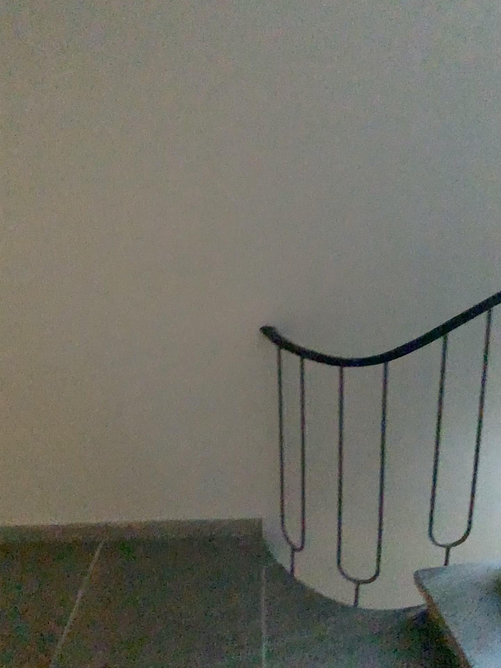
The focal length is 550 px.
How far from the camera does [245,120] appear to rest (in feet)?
6.18

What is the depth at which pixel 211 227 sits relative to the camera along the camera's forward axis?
199 cm

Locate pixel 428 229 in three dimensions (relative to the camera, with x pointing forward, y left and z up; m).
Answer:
(1.99, -0.64, 0.35)

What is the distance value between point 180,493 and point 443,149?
1.67m

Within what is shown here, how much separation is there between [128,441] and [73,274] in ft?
2.31

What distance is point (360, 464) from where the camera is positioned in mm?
2283

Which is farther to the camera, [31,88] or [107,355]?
[107,355]

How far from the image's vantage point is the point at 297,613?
1921 mm

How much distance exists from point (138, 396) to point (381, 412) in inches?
37.8

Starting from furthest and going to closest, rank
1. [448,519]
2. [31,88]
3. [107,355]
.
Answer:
[448,519] → [107,355] → [31,88]

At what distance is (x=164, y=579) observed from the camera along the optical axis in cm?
210

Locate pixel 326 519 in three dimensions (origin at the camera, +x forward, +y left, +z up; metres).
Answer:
(2.35, -0.32, -0.81)

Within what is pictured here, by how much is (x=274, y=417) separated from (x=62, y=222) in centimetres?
108

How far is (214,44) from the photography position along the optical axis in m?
1.81

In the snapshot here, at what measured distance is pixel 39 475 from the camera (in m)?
2.29

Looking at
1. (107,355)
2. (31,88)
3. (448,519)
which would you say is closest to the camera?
(31,88)

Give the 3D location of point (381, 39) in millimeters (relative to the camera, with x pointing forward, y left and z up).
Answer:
(1810, -429, 938)

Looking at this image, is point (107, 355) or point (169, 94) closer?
point (169, 94)

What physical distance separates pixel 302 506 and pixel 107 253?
1279 mm

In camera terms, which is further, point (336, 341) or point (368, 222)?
point (336, 341)

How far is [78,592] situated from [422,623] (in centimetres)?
123

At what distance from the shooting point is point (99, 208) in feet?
6.46

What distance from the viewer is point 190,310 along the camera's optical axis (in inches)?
81.9
